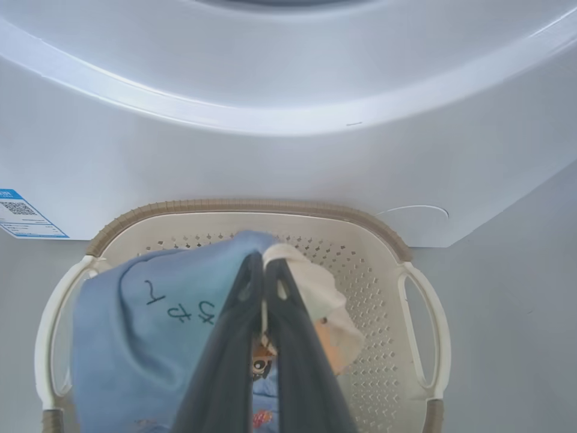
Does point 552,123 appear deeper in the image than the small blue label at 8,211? nope
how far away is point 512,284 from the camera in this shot roughly 39.5 centimeters
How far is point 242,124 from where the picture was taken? roughly 19.3 centimeters
